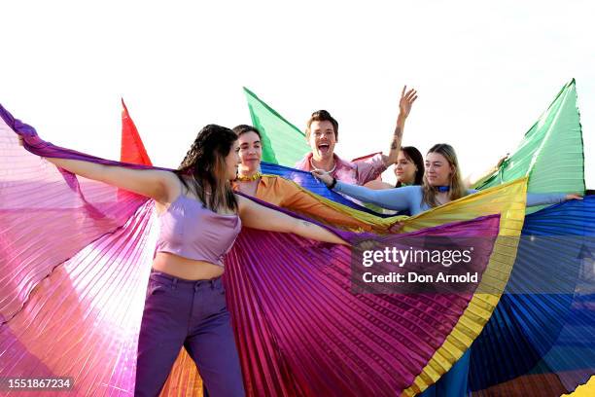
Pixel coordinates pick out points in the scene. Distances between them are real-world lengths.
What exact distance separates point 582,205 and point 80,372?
3.19 meters

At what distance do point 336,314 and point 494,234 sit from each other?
0.91 m

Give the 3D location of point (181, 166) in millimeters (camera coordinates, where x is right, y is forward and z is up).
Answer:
(-508, 2986, 138)

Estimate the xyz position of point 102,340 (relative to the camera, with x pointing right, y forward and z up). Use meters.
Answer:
(-0.88, 3.09, -0.64)

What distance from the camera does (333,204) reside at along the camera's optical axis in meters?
3.81

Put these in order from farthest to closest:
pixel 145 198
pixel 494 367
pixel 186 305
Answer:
1. pixel 494 367
2. pixel 145 198
3. pixel 186 305

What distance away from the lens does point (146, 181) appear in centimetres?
288

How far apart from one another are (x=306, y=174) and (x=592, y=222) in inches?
72.0

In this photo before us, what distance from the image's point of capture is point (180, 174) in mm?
2951

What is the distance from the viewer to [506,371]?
173 inches

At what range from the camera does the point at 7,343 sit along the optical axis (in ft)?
10.5

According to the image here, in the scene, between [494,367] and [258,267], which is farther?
[494,367]

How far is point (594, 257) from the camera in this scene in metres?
4.32

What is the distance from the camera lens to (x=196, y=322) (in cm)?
279

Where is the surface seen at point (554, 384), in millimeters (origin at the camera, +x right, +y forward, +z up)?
(1625, 4312, -1176)

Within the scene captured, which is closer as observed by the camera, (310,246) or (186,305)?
(186,305)

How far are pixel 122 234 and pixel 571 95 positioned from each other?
325 centimetres

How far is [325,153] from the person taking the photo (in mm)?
4480

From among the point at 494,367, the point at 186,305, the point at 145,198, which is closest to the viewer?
the point at 186,305

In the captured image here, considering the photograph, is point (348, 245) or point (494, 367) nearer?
point (348, 245)

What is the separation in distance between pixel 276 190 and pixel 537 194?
1.78 metres

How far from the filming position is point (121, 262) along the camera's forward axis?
3217 mm

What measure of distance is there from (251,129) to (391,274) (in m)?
1.08
